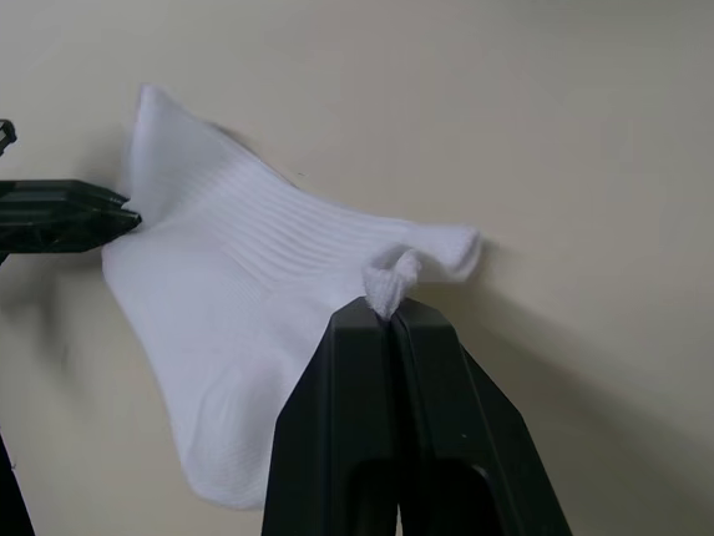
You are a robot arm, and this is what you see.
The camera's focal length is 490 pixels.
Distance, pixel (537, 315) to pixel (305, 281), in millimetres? A string stretched from pixel (537, 315) to pixel (305, 281) would measure 64 millimetres.
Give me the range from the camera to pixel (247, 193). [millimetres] From where the picture was taken, pixel (247, 193) is about 184 millimetres away.
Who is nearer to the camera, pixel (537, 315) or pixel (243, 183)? Of pixel (537, 315) and pixel (243, 183), the shallower in depth is pixel (537, 315).
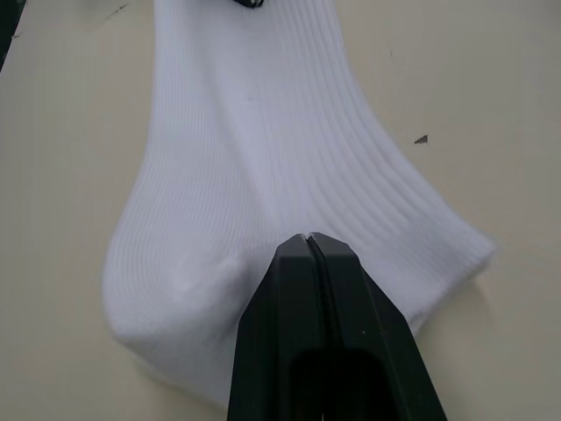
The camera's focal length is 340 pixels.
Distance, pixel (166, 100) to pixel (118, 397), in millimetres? A string stretched from pixel (166, 100) to pixel (118, 397) would measure 96 millimetres.
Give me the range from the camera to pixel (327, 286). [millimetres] From where the picture was taken, pixel (327, 286) is about 67 millimetres away.
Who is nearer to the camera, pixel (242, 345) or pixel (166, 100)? Of pixel (242, 345) and pixel (166, 100), the shallower in depth is pixel (242, 345).
